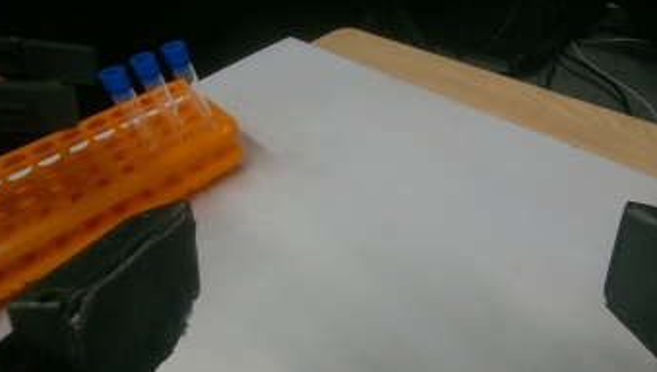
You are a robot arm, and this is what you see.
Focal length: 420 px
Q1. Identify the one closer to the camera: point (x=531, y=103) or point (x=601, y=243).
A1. point (x=601, y=243)

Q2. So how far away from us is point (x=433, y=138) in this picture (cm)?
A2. 36.9 cm

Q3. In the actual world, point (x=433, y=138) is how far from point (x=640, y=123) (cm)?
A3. 19.4 cm

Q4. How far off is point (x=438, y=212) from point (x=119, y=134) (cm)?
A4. 27.3 cm

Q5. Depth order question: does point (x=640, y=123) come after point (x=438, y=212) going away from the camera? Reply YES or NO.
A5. YES

